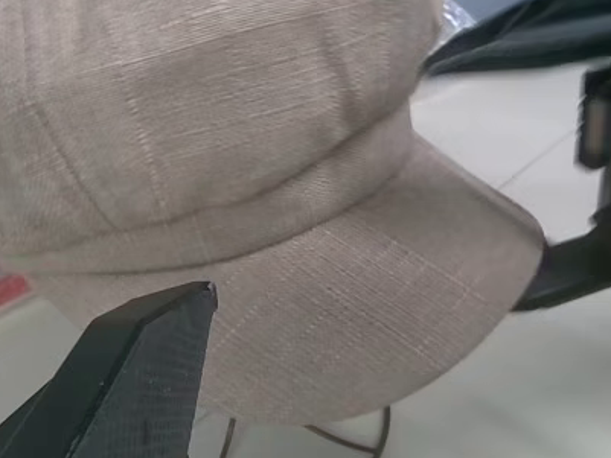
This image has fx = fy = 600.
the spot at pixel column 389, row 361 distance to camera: 15.5 cm
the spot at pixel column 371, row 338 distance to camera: 15.7 cm
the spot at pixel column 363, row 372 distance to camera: 15.5 cm
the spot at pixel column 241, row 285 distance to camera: 16.0 cm
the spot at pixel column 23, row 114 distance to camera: 12.3 cm
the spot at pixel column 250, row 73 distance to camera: 13.0 cm
